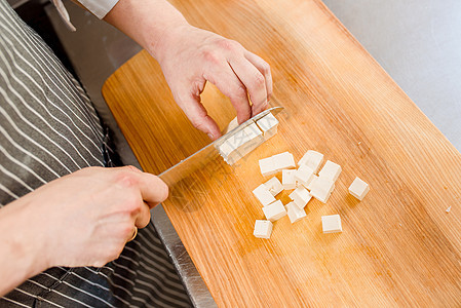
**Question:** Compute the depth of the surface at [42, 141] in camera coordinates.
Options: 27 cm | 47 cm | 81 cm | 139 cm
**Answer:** 47 cm

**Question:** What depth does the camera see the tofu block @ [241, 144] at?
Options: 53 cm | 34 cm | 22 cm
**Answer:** 53 cm

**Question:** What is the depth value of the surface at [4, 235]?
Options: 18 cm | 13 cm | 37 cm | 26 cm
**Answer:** 37 cm

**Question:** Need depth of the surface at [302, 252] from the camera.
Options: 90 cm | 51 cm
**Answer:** 51 cm

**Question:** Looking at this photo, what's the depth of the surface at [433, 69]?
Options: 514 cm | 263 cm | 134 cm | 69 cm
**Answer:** 69 cm

